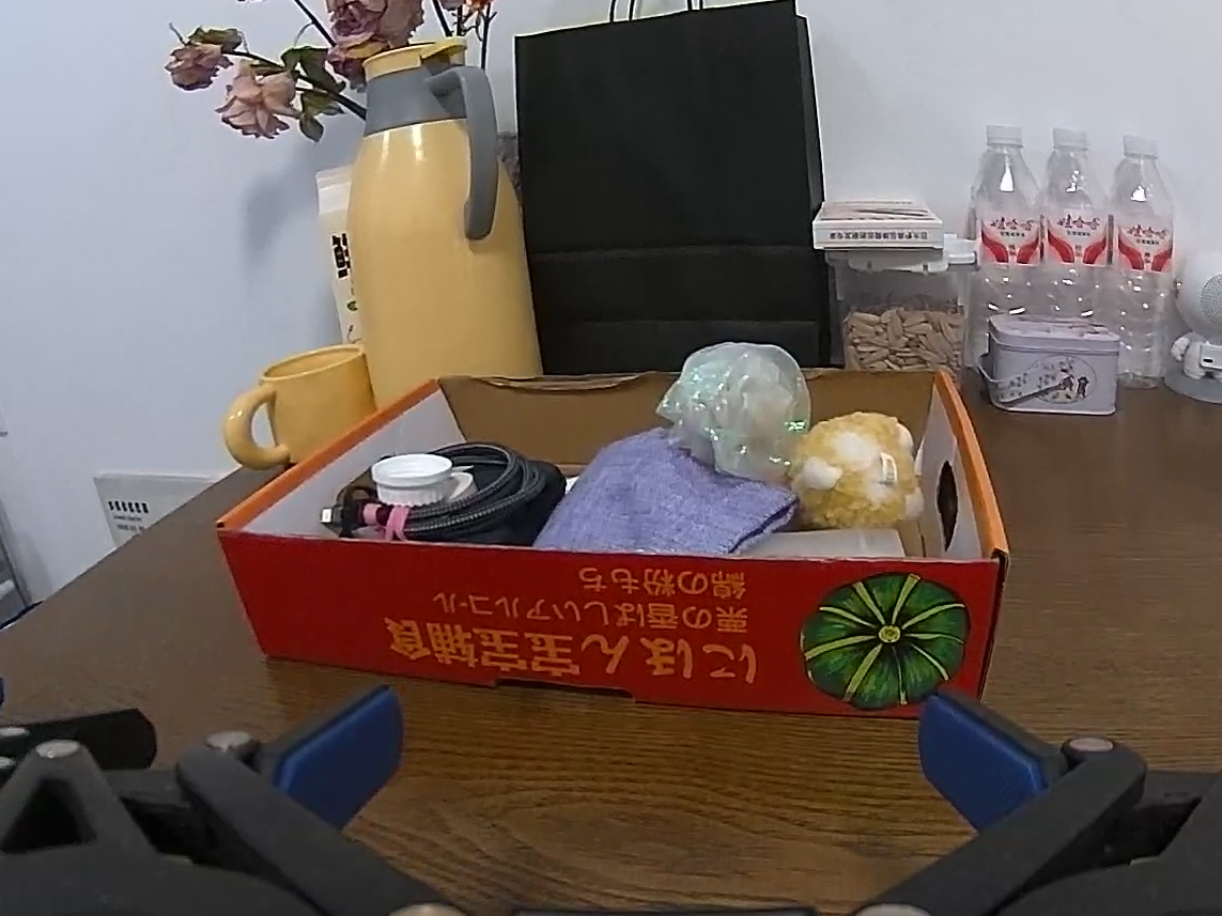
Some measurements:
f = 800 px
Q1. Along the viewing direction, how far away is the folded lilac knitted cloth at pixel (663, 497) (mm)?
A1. Roughly 345 millimetres.

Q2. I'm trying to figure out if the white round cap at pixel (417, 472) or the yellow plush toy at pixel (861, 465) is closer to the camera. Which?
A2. I'd say the yellow plush toy.

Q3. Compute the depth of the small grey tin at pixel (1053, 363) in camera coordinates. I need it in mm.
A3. 559 millimetres from the camera.

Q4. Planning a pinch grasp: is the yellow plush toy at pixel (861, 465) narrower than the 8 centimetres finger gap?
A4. Yes

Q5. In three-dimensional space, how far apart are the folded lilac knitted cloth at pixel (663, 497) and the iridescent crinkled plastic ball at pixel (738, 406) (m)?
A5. That's roughly 0.051 metres.

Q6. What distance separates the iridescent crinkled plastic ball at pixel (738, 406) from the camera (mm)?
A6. Approximately 340 millimetres.

